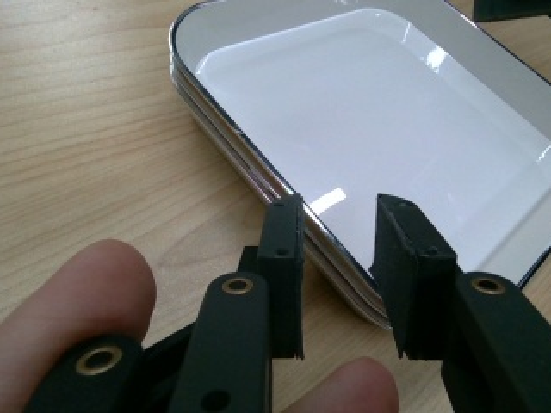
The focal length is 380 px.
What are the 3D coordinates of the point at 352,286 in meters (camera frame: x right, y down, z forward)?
(0.020, 0.021, 0.096)

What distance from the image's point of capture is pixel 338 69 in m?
0.186

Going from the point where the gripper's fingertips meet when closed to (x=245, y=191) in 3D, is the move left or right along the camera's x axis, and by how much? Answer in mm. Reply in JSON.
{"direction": "left", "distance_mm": 30}

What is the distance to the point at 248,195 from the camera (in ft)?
0.474

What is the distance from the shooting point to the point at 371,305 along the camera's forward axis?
9.5 centimetres

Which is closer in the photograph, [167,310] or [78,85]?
[167,310]

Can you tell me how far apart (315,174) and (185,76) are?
6.1 centimetres

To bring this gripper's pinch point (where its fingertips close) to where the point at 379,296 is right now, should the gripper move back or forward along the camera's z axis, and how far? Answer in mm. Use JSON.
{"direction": "back", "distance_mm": 22}

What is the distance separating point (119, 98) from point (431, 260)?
139 millimetres

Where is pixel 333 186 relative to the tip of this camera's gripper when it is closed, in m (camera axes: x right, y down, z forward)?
(0.004, -0.015, 0.036)

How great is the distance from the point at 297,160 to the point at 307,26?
9.0 cm

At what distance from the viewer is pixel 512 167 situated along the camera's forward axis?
0.174 meters

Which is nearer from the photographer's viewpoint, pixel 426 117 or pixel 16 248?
pixel 16 248

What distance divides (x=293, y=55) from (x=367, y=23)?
0.059 m

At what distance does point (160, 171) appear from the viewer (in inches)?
5.64

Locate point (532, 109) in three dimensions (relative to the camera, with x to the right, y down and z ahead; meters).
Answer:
(0.135, -0.051, 0.185)

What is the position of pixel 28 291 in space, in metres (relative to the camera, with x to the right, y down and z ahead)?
(-0.071, 0.025, 0.114)

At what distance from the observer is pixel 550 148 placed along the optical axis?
184 mm

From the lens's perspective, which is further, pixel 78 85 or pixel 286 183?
pixel 78 85

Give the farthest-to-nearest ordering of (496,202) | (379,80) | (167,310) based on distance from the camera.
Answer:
(379,80), (496,202), (167,310)

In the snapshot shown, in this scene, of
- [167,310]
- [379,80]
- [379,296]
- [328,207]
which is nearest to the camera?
[379,296]

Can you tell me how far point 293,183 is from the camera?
143 mm

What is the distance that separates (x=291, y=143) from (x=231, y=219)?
42mm

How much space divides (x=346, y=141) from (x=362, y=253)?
5.5cm

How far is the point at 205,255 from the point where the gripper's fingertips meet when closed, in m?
0.047

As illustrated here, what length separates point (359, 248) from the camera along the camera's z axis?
0.435 ft

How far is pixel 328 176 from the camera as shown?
0.493ft
